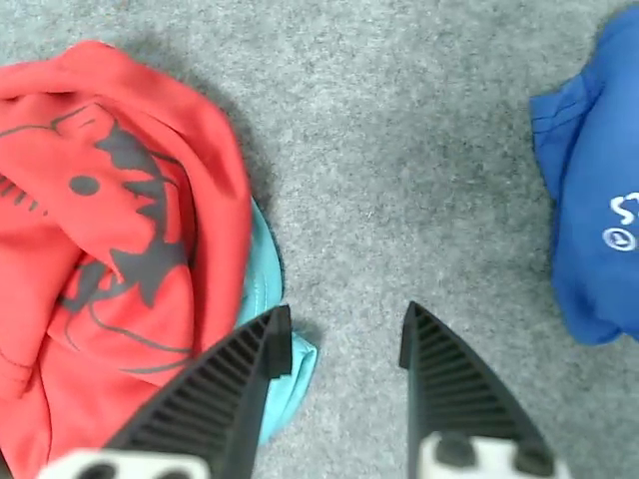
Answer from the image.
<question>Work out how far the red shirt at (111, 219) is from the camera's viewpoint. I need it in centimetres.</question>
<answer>approx. 18.2 cm</answer>
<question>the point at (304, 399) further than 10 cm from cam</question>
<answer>yes</answer>
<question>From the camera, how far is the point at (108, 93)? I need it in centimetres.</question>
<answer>approx. 20.4 cm</answer>
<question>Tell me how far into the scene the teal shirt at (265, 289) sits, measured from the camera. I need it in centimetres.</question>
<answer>approx. 23.6 cm</answer>
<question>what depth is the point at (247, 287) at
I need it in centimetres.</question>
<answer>approx. 23.1 cm</answer>
